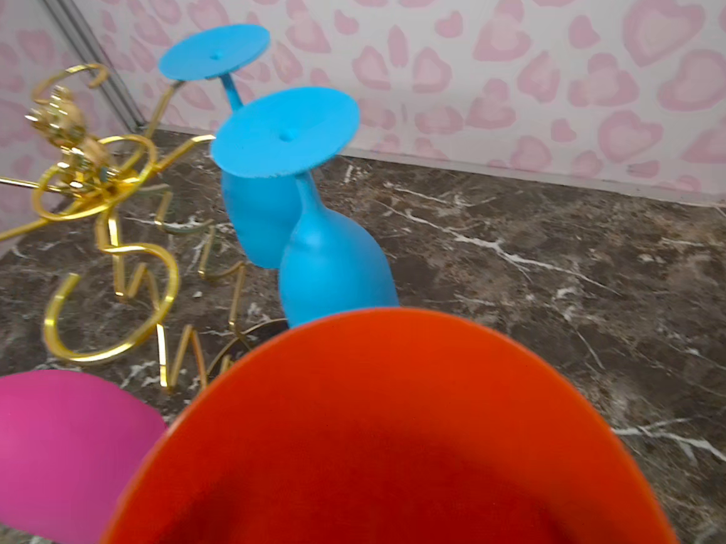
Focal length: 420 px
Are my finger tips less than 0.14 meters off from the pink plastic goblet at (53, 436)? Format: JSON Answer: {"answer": false}
